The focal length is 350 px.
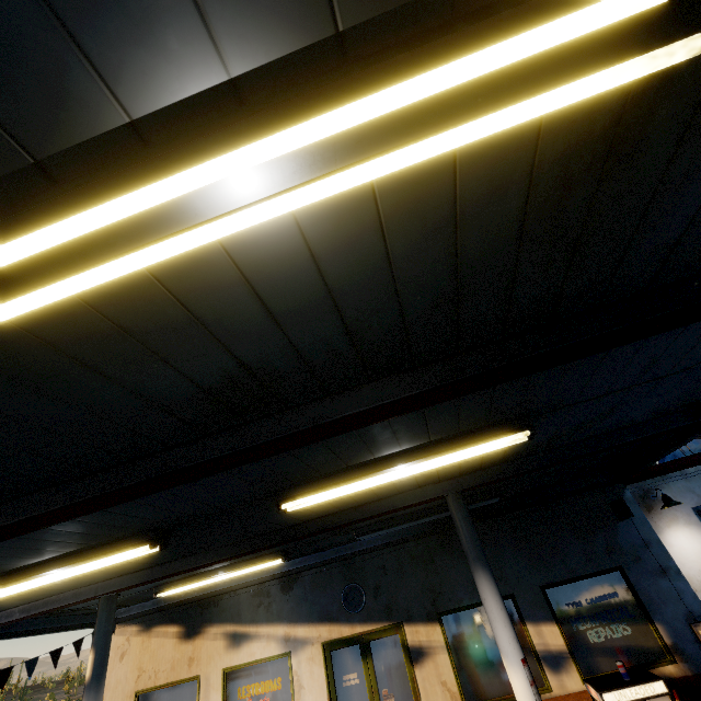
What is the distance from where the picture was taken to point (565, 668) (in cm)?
681

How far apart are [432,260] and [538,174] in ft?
1.82

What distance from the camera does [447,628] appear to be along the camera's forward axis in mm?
7621

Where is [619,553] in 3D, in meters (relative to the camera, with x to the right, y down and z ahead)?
(5.75, 4.35, 7.50)

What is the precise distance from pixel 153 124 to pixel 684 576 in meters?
10.8

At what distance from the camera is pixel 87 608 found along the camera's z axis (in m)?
8.11

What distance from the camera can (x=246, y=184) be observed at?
3.76 ft

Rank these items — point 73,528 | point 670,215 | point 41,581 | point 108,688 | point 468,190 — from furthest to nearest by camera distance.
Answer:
point 108,688 > point 41,581 > point 73,528 > point 670,215 > point 468,190

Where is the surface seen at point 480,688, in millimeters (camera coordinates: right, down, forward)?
(2594, 6752, 7004)

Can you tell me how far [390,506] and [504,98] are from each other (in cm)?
550

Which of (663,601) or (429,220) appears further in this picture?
(663,601)

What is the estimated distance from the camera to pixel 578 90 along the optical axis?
41.1 inches

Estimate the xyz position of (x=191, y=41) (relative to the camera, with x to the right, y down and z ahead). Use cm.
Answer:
(-42, -82, 93)

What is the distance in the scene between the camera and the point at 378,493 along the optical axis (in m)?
5.30

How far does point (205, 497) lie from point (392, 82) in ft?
13.3

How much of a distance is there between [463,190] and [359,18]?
2.35ft

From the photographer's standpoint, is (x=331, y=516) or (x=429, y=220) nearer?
(x=429, y=220)

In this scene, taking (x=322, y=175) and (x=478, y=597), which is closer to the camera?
(x=322, y=175)

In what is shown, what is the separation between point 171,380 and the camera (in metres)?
2.07

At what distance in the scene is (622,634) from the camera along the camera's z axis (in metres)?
6.89

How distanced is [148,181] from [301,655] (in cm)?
1018

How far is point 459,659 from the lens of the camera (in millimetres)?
7305

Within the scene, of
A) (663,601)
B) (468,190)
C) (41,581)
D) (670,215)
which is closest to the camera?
(468,190)
